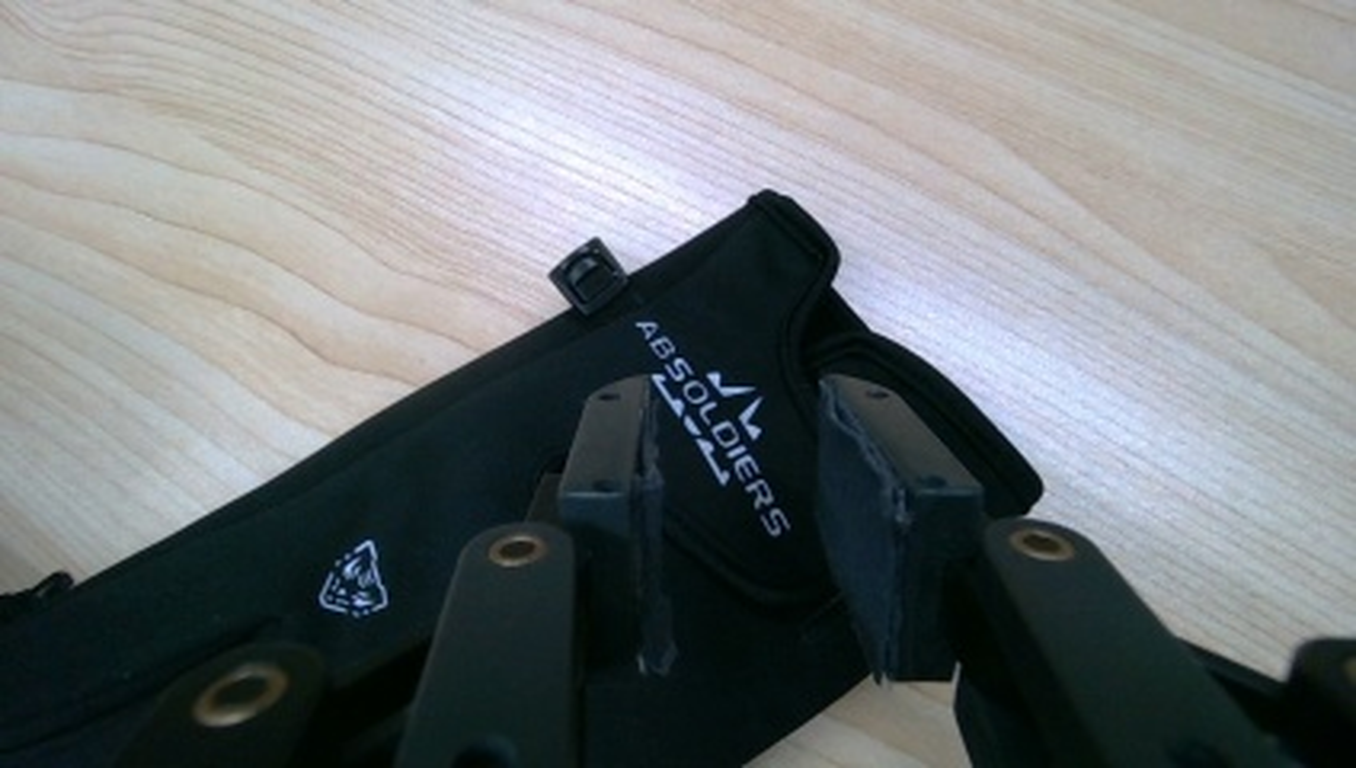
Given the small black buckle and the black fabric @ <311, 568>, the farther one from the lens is the small black buckle.
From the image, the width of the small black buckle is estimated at 1.4 cm.
